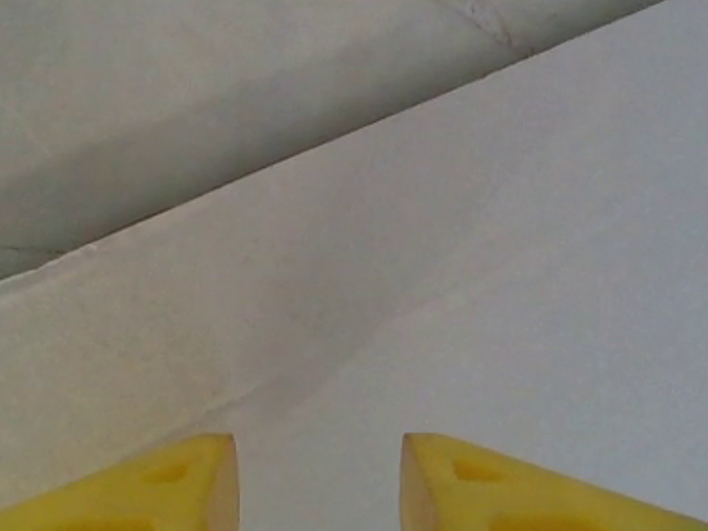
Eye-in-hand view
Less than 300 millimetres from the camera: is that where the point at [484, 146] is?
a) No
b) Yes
b
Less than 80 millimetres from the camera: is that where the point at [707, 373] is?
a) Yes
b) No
b
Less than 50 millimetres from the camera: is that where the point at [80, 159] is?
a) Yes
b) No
b
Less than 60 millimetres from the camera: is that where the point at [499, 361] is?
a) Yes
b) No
b
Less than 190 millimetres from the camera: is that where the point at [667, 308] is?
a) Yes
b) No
a
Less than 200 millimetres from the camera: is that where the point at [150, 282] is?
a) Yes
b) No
a
